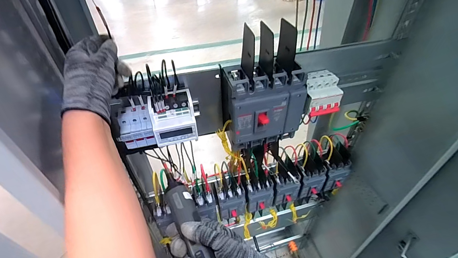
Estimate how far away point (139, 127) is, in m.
0.395
